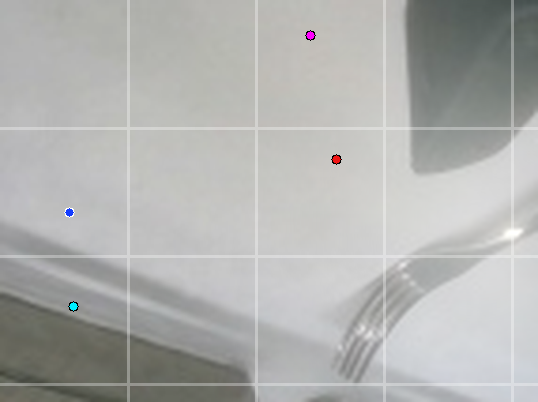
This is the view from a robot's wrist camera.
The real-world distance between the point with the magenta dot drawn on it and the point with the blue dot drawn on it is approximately 3 inches.
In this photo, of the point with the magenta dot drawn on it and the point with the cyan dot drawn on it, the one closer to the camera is the point with the magenta dot drawn on it.
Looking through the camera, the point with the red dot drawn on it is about 10 inches away.
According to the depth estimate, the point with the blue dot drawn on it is 9 inches from the camera.
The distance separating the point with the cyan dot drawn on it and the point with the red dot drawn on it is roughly 4 inches.
